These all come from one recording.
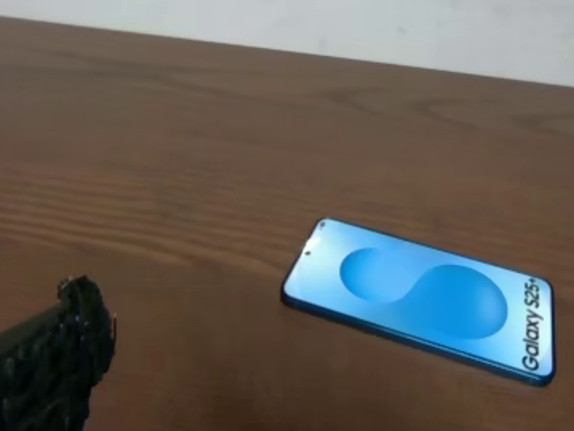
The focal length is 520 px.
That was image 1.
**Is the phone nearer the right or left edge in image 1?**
right

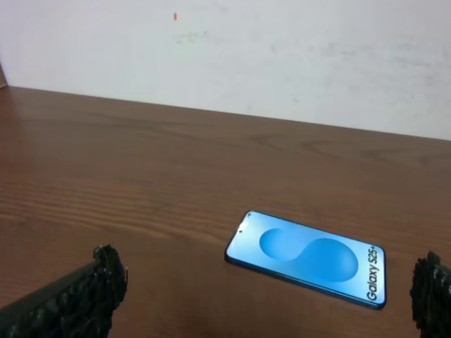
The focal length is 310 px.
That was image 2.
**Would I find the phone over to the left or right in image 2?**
right

